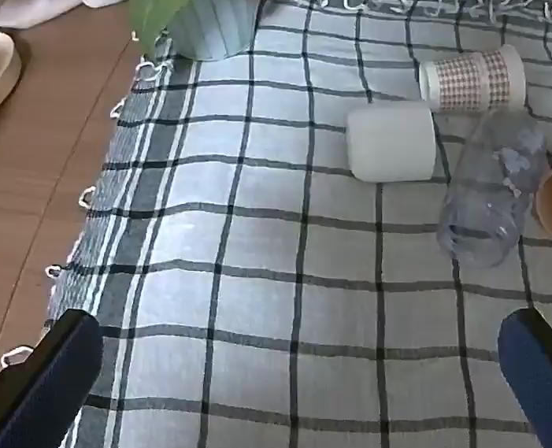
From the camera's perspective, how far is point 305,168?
419mm

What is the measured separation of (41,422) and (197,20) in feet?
1.492

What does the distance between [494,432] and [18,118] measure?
547 millimetres

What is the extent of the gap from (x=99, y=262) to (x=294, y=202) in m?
0.167

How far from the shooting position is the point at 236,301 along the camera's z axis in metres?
0.353

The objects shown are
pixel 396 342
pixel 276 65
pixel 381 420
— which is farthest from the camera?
pixel 276 65

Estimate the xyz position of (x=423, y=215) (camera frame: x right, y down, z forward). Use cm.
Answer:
(12.1, -0.6, 38.7)

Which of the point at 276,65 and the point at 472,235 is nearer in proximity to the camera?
the point at 472,235

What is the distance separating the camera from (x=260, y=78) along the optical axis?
0.488 meters

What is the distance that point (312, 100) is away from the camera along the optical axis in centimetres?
46.7

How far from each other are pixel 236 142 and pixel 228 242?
107mm

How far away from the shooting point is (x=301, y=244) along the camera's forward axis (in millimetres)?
377

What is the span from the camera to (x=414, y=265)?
1.186 ft

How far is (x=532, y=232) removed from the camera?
1.213ft

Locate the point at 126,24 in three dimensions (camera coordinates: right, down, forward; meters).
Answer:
(-0.201, -0.259, 0.578)

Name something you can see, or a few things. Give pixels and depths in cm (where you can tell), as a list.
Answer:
- clear plastic cup [491, 197]
- checked cloth [306, 311]: 34.6 cm
- checked-pattern cup [472, 79]: 40.6 cm
- white cup [390, 142]: 36.4 cm

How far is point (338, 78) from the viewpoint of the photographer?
0.484m

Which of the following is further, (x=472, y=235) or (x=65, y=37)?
(x=65, y=37)
